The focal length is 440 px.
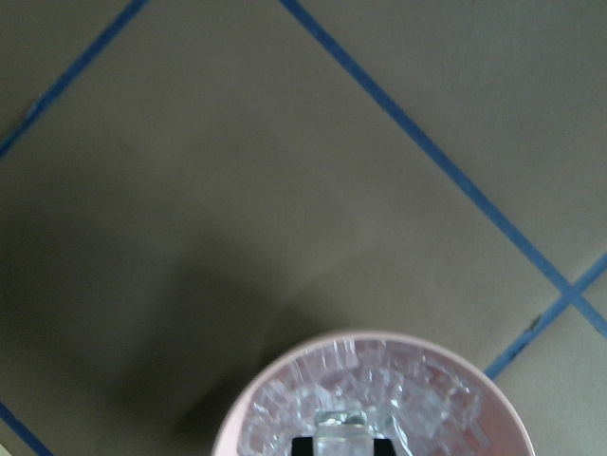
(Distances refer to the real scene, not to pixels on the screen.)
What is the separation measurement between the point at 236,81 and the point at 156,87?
0.214 feet

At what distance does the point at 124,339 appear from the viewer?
0.363 metres

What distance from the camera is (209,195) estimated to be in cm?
35.6

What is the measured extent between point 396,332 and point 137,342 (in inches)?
8.40

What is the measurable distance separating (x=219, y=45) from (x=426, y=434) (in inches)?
12.67

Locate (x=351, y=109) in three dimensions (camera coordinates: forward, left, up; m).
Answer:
(0.350, -0.037, 0.093)

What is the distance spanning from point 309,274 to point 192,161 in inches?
5.20

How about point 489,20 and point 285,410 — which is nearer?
point 285,410

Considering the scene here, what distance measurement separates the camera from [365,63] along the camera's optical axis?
348 mm

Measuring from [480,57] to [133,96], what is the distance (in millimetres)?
278

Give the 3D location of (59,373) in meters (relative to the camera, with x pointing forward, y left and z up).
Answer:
(0.365, 0.205, -0.123)

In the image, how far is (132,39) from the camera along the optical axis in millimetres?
350

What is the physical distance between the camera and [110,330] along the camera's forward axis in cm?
36.3

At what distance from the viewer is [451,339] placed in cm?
35.7

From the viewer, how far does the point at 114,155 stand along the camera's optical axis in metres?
0.355

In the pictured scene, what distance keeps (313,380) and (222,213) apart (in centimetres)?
14.8

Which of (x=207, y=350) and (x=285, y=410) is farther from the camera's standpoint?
(x=207, y=350)

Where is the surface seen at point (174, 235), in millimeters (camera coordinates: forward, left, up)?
(358, 106, -7)

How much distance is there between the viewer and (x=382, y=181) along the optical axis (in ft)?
1.157

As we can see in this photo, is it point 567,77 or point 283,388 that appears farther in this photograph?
point 567,77

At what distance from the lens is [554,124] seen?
0.348m
